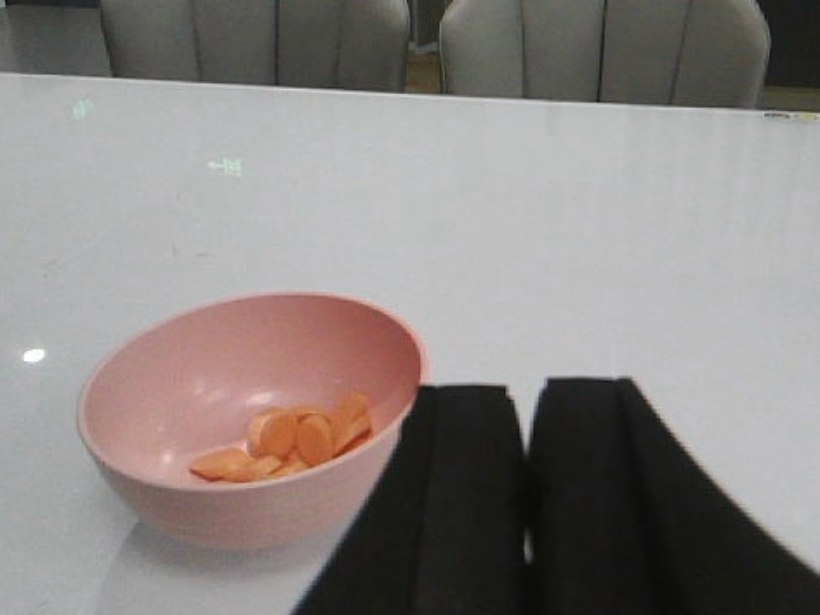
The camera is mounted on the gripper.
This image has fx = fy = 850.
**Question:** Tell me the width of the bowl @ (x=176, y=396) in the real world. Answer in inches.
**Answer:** I'd put it at 5.2 inches.

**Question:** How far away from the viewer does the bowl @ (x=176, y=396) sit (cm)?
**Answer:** Looks like 38.7 centimetres.

